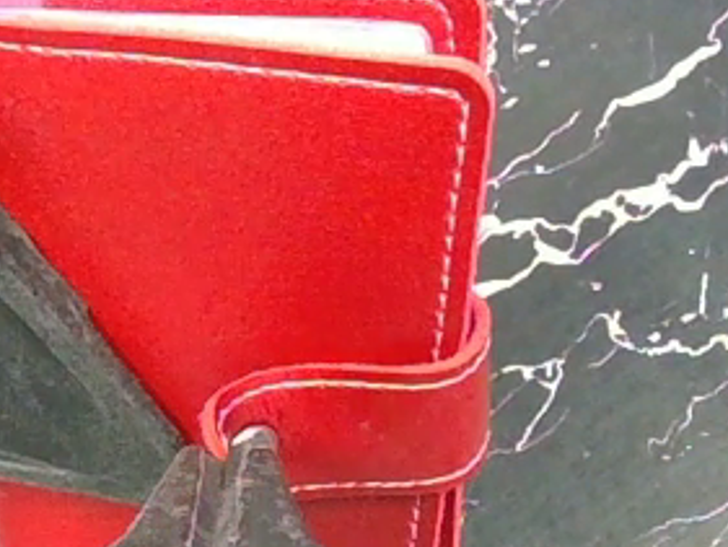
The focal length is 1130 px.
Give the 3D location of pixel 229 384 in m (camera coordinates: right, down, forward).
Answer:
(-0.019, 0.015, 0.153)

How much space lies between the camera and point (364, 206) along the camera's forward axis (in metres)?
0.14

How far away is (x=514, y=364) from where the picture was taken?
0.46 m

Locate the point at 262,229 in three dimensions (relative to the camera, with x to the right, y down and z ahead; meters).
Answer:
(-0.013, -0.005, 0.140)

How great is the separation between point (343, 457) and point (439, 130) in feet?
0.15

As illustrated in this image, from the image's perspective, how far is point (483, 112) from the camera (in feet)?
0.42

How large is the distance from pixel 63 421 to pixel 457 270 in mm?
59

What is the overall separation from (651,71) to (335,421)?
0.39 m

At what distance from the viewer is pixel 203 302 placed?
0.15 m

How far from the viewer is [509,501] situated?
1.442 feet

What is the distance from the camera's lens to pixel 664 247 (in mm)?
464

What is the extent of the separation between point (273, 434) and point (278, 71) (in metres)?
0.05

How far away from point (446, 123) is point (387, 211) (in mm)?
14

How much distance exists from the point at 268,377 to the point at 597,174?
0.36 meters

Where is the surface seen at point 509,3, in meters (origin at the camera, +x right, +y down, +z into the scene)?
(0.066, -0.124, 0.535)

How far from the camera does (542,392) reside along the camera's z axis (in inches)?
17.89

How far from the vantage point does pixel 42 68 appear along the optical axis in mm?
135

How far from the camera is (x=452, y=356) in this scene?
0.479ft
